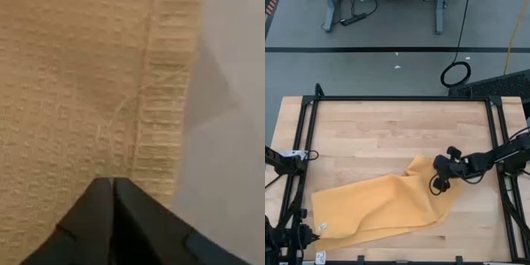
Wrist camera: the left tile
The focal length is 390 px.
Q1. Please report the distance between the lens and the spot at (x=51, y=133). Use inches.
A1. 4.6 in.

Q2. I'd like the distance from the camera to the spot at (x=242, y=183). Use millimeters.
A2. 120 mm.

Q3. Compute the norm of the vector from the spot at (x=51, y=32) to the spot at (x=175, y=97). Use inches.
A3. 1.8 in.

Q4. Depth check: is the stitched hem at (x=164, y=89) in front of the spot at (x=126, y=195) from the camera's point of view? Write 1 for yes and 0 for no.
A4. 0

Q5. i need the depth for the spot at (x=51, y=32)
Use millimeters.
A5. 122 mm.

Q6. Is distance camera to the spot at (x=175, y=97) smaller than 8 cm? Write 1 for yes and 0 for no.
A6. 0

